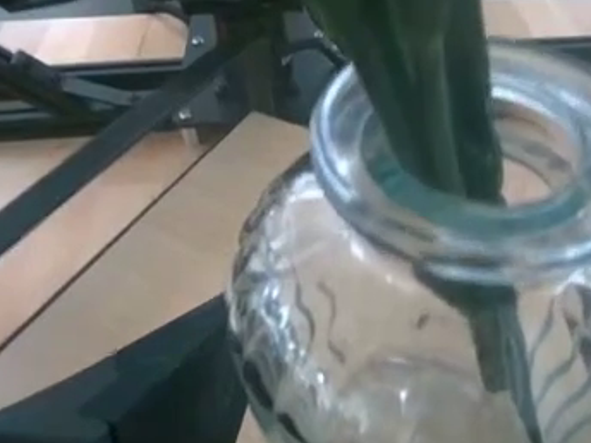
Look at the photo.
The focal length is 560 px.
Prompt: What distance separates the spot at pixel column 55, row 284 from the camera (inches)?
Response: 13.9 in.

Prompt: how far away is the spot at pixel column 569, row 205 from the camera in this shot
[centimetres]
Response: Estimated at 6.6 cm.

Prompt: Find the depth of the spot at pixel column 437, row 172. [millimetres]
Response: It's roughly 65 mm from the lens.

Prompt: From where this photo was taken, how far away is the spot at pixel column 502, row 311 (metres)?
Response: Depth: 0.066 m.

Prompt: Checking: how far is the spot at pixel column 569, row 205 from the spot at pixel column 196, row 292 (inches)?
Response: That's roughly 4.5 in.

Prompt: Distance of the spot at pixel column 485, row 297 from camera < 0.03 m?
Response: no

